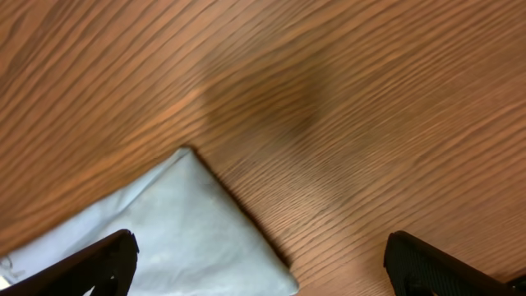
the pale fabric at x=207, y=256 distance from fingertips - 20.6 centimeters
